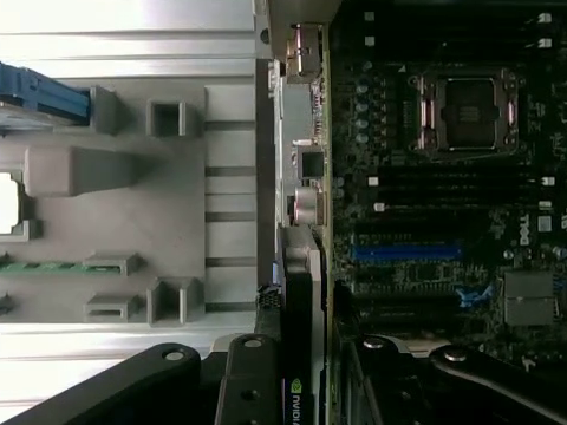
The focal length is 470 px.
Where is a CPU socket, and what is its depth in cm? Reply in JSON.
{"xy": [469, 106], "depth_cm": 39.3}
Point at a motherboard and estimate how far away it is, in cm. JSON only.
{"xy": [477, 139], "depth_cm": 39.3}
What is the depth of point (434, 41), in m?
0.393
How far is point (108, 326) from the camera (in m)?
0.404
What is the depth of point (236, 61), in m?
0.409
